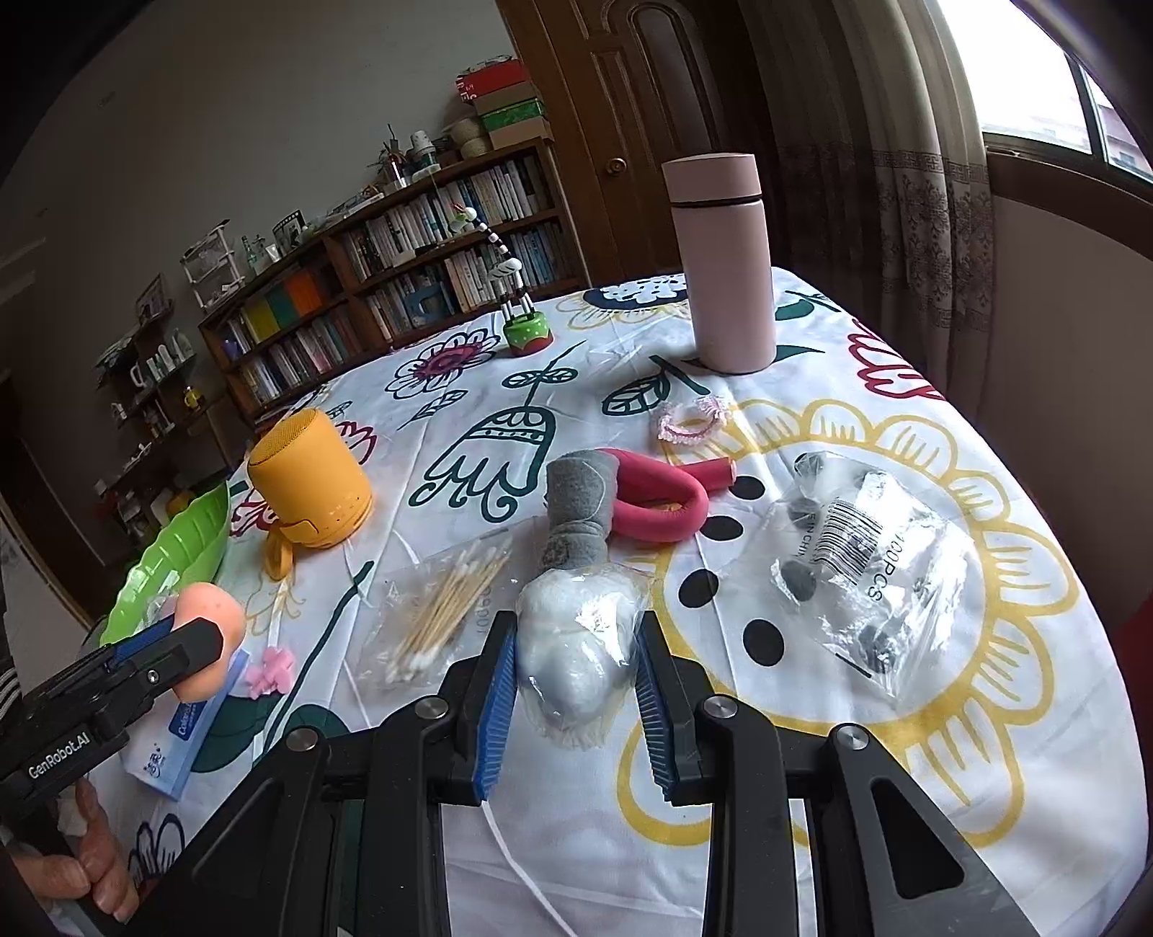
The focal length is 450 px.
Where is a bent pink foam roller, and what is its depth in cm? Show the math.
Location: (664, 498)
Endpoints: (661, 543), (668, 464)
Apparent size = √((668 − 661)² + (543 − 464)²) = 79 px
True size ≈ 3.8 cm
Distance from the camera = focal length × true size ÷ apparent size = 450 × 3.8 ÷ 79 = 21.6 cm
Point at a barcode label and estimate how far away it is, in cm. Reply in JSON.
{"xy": [849, 537], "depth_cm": 15.4}
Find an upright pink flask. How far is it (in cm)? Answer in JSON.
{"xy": [725, 267], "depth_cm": 24.9}
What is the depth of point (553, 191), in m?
1.14
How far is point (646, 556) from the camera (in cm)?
20.4
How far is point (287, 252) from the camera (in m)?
1.25
